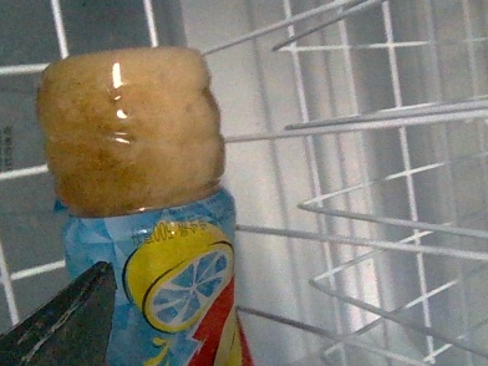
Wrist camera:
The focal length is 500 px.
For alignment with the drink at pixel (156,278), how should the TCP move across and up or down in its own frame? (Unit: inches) The gripper should go 1.7 in to the left and 1.2 in down.
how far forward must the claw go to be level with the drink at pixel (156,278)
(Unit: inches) About 1.4 in along the axis.
